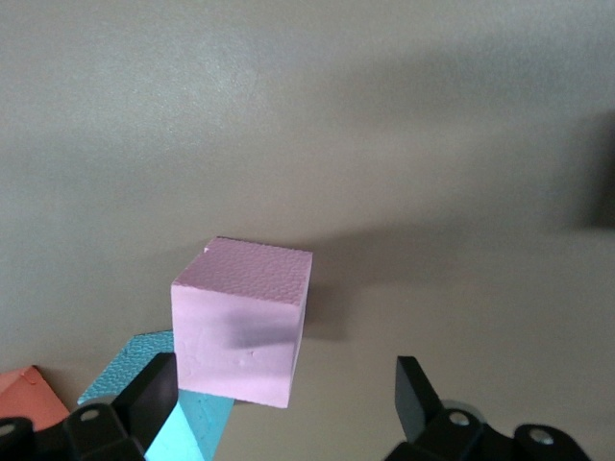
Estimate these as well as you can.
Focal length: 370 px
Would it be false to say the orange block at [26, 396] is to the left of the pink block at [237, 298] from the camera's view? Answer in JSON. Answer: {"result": "no"}
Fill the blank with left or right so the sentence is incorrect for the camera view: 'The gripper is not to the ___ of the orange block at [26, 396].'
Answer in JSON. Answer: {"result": "right"}
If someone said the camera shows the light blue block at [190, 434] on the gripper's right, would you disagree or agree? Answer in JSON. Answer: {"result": "disagree"}
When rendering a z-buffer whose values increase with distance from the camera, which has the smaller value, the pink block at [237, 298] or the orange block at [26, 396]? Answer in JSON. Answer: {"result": "the pink block"}
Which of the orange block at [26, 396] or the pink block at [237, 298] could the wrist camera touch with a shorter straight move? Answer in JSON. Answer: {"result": "the pink block"}
